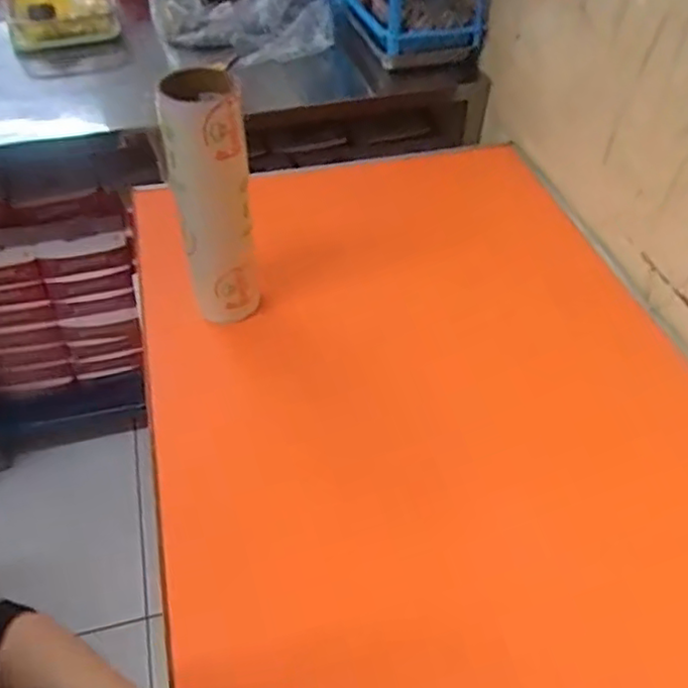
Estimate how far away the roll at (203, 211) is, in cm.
80.4
